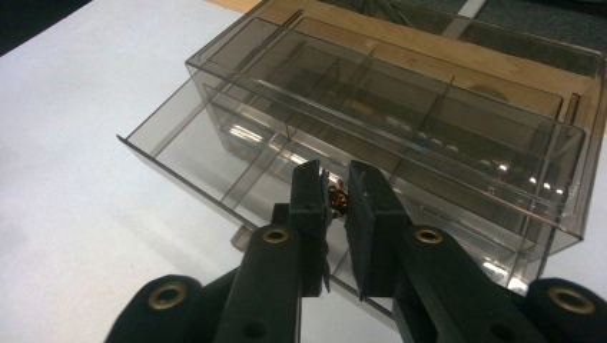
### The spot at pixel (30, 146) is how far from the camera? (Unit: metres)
0.320 m

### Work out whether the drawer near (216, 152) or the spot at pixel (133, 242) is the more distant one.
the drawer near (216, 152)

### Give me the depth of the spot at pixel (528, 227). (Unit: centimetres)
14.0 cm

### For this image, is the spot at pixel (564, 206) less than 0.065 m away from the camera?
no

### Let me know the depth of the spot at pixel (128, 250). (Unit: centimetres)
25.1 cm

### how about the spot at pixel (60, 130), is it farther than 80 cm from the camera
no

